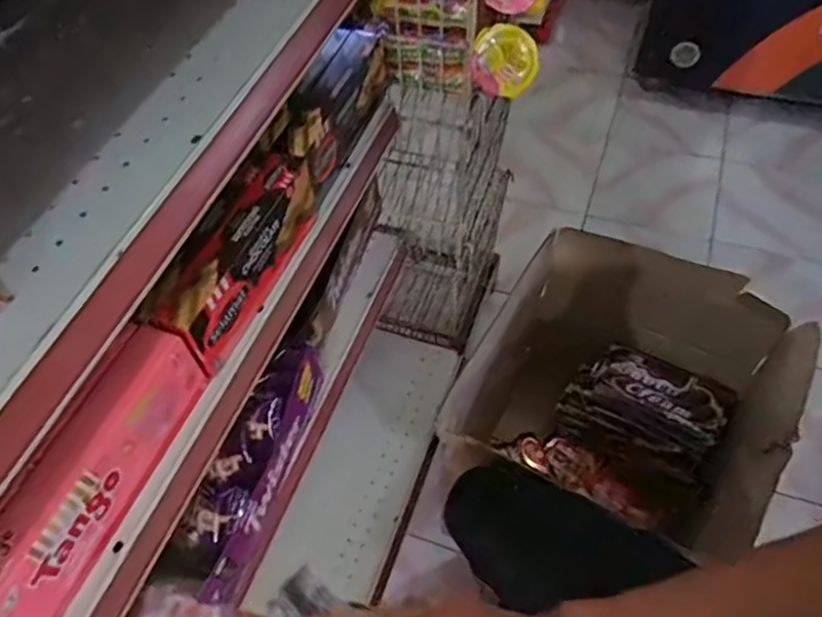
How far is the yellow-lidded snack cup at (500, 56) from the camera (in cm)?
71.2
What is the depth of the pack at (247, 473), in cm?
71.5
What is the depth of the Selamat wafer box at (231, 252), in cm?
58.5
